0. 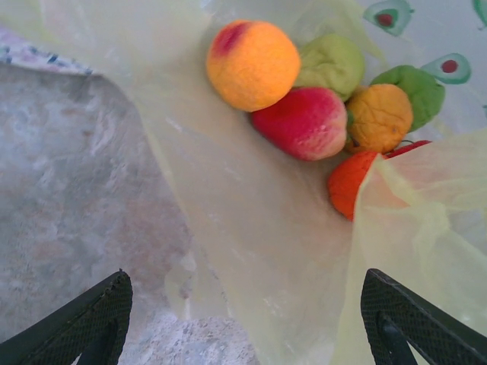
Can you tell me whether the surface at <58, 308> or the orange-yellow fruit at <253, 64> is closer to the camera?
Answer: the surface at <58, 308>
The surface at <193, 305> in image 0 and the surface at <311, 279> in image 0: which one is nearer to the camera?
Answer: the surface at <193, 305> in image 0
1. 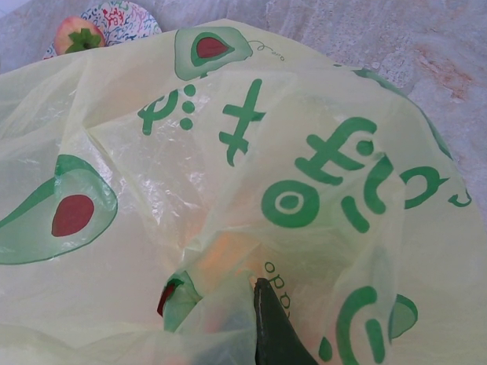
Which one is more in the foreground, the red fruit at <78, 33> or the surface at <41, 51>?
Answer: the red fruit at <78, 33>
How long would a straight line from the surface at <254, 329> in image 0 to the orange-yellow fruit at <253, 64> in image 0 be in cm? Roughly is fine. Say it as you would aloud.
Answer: seventeen centimetres
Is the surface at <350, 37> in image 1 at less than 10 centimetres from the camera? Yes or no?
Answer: no
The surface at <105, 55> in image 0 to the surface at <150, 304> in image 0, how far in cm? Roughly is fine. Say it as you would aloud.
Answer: sixteen centimetres
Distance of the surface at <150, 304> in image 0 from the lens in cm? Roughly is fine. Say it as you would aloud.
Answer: seventeen centimetres
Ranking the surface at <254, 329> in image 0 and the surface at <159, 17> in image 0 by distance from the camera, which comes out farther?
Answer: the surface at <159, 17> in image 0
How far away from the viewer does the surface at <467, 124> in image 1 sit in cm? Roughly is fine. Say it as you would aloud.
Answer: twenty-one centimetres
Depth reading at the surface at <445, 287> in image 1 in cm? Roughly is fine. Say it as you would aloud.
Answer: twenty centimetres
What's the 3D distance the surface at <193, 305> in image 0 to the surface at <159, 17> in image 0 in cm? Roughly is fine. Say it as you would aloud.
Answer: twenty-one centimetres
